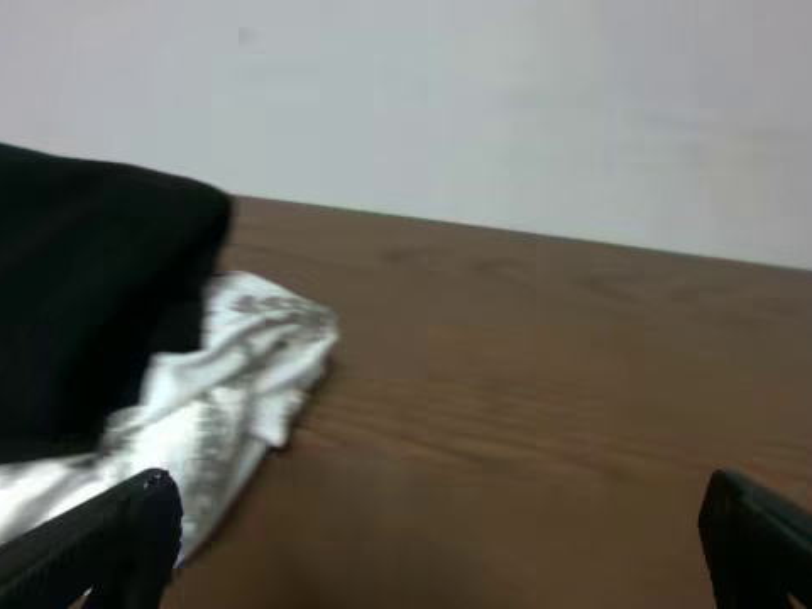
lateral correction for the white cloth at pixel [234, 381]: left
fingertip-to-black garment at pixel [31, 288] lateral offset (inches; count right as positive): -5.5
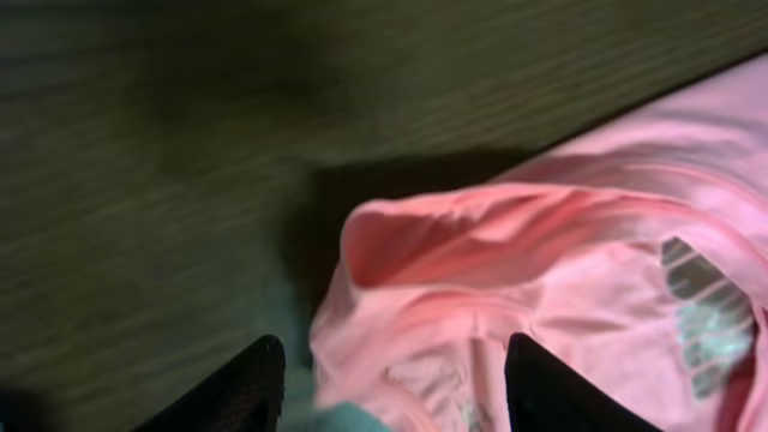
lateral correction for the lettering at pixel [709, 313]: right
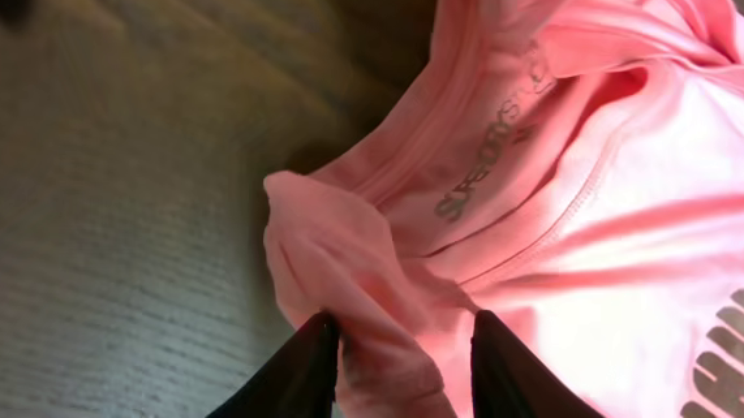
lateral correction for the collar at pixel [490, 145]: right
